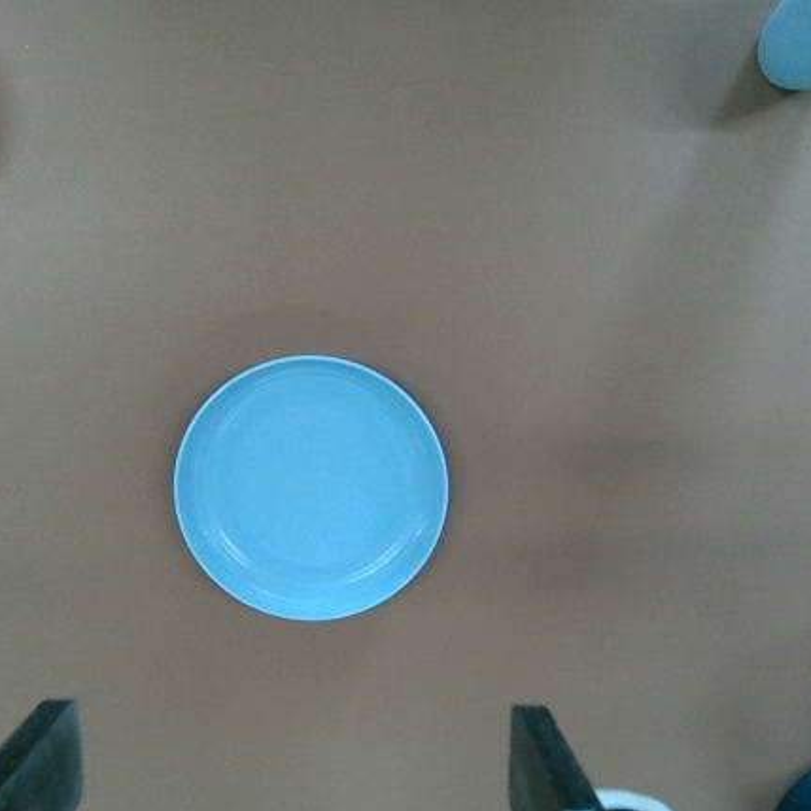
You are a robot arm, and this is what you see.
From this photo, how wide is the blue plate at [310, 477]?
about 19.9 cm
